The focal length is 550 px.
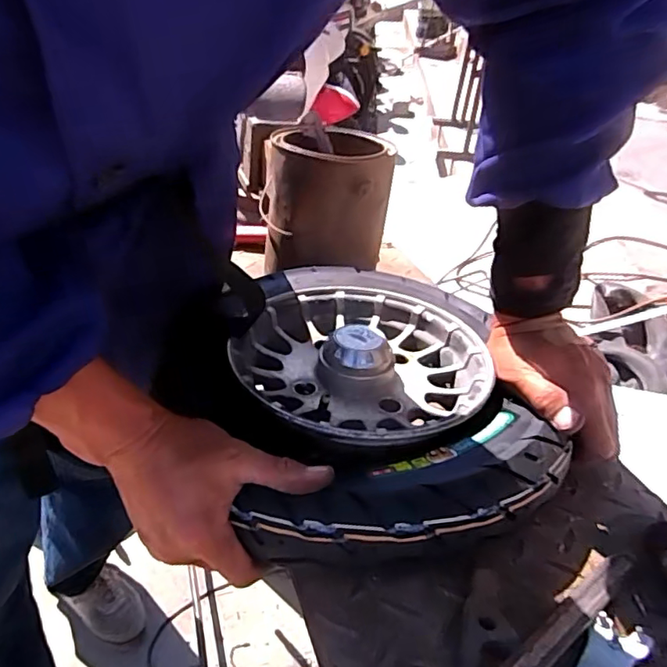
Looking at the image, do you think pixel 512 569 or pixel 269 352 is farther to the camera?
pixel 269 352

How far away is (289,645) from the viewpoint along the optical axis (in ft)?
3.172

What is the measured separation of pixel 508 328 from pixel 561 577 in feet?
0.626

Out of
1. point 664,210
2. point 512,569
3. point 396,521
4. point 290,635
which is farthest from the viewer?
point 664,210

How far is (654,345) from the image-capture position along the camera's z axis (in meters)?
1.277

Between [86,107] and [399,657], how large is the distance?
33.2 cm

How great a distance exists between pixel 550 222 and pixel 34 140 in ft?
1.161

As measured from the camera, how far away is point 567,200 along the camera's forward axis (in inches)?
15.97

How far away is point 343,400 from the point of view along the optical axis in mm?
436

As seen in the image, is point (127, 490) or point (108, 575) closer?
point (127, 490)

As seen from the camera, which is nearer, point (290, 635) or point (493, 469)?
point (493, 469)

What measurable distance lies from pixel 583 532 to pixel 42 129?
435mm

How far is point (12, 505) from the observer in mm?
505

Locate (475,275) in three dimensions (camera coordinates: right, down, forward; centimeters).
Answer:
(35.4, -14.0, 147.3)

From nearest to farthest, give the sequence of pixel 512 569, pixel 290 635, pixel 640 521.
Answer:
pixel 512 569 → pixel 640 521 → pixel 290 635

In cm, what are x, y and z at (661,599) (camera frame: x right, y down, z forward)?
(21.6, 17.9, 37.6)

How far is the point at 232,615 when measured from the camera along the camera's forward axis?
1.001 m

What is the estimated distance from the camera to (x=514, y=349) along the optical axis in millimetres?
452

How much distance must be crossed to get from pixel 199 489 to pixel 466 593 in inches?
7.39

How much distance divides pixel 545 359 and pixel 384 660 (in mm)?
251

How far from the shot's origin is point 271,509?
33.9 centimetres

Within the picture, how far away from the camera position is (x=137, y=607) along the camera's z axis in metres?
0.975

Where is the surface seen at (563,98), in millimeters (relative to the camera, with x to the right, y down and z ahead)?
(142, -146, 378)
